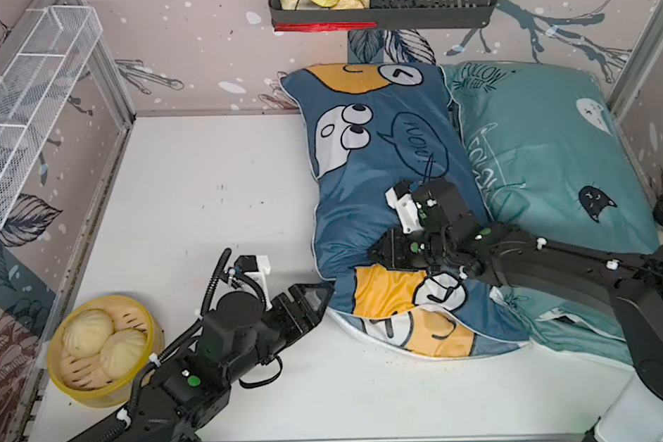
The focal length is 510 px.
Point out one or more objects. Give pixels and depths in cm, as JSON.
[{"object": "white wire mesh basket", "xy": [14, 107], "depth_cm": 81.3}]
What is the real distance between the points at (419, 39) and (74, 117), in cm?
76.1
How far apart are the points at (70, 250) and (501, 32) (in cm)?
102.3
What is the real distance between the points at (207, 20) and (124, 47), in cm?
20.4
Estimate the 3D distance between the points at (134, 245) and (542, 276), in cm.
77.8
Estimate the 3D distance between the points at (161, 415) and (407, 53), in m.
0.876
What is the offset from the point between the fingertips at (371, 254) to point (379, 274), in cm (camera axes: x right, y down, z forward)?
1.1, 2.8, -3.3
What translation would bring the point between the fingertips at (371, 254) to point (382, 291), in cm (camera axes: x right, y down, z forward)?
1.5, 5.3, -4.1
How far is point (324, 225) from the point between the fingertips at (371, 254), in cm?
10.4
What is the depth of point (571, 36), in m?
1.140
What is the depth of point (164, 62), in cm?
117.2
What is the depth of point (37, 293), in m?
0.948
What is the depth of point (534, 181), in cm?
90.2
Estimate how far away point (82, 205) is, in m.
1.118
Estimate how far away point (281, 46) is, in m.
1.148
